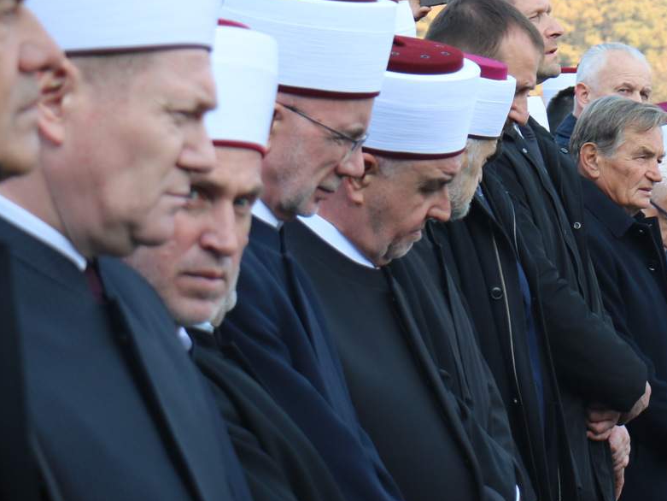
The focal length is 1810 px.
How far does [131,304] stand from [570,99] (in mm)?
6035

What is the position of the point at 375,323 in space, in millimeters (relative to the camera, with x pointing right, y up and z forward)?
(79, -136, 3415)

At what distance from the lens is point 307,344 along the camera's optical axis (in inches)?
117

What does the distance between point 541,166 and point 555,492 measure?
1161 millimetres

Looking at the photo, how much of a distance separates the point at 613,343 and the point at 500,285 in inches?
32.2

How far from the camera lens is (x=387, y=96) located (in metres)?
3.60

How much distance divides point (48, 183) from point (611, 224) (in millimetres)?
4025

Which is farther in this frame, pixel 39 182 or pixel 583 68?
pixel 583 68

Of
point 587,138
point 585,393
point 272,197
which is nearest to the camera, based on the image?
point 272,197

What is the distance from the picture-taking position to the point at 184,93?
7.70 ft

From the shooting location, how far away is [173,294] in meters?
2.55

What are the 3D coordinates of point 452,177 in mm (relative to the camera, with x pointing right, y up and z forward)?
(233, 144, 3573)

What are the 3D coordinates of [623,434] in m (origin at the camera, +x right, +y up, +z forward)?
(0.86, -0.55, 5.39)

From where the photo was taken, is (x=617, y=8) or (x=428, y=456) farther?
(x=617, y=8)

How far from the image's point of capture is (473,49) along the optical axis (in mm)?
5083

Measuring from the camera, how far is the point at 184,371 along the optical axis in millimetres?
2314

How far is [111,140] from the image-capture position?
226 centimetres

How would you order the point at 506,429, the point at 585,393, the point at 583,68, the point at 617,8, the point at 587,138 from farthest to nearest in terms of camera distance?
the point at 617,8 > the point at 583,68 > the point at 587,138 > the point at 585,393 > the point at 506,429

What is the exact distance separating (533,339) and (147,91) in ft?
8.13

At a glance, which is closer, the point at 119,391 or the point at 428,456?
the point at 119,391

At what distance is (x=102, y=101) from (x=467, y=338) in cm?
175

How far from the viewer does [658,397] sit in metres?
5.82

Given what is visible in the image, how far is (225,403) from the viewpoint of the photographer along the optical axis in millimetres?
2652
